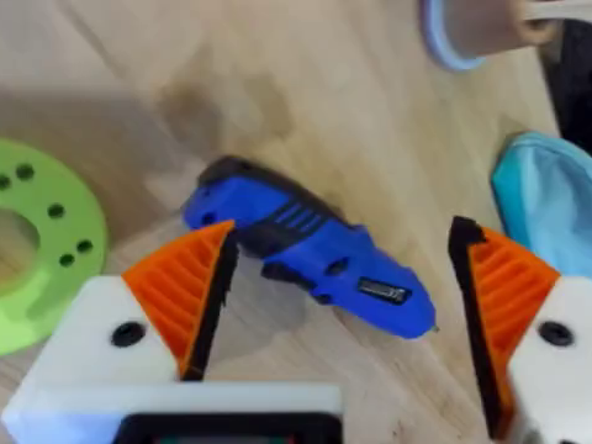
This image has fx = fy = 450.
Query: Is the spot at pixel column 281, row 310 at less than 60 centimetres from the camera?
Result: yes
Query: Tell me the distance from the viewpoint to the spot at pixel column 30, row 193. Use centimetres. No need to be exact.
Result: 19 centimetres
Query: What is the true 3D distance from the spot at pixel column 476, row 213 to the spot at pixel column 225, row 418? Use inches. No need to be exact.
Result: 14 inches
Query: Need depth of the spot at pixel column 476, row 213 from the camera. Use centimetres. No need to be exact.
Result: 40 centimetres
